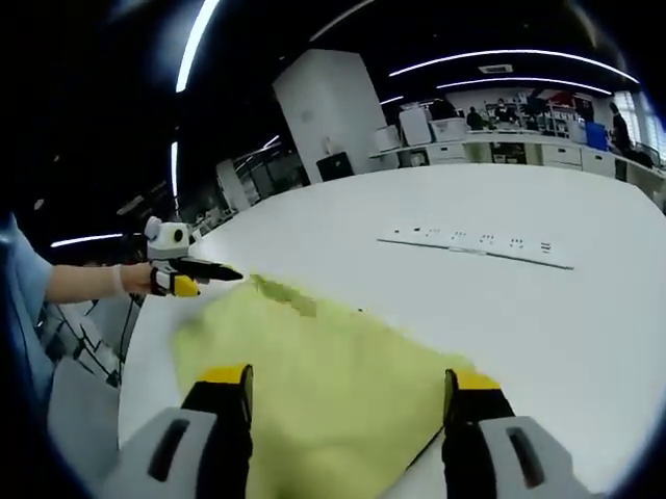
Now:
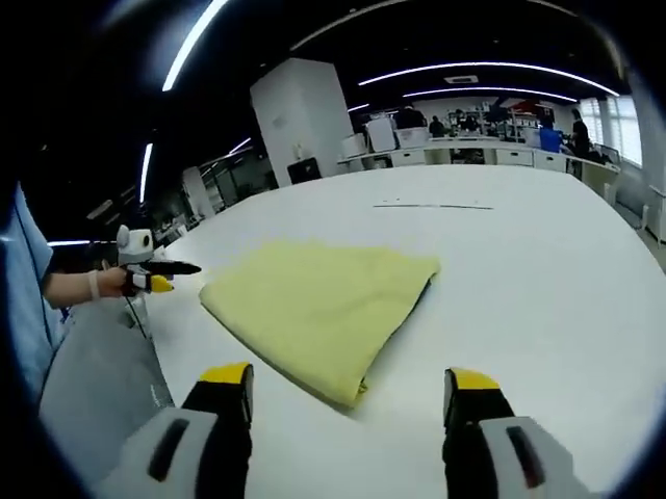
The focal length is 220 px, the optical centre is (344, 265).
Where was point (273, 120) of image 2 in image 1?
[300, 114]
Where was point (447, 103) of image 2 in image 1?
[483, 95]
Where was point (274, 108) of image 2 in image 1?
[300, 102]
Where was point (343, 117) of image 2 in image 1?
[374, 110]
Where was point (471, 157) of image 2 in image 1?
[511, 152]
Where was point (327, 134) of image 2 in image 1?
[357, 127]
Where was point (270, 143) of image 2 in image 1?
[298, 138]
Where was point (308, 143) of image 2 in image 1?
[337, 138]
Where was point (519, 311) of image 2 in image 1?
out of view
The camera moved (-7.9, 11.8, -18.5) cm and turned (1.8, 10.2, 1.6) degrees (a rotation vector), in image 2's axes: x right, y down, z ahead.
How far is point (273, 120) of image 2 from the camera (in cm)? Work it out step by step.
Match in image 1: (300, 114)
Lens distortion: too large to triangulate
Estimated depth: about 254.0 cm
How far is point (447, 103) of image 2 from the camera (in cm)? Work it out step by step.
Match in image 1: (483, 95)
Lens distortion: too large to triangulate
Estimated depth: about 447.1 cm
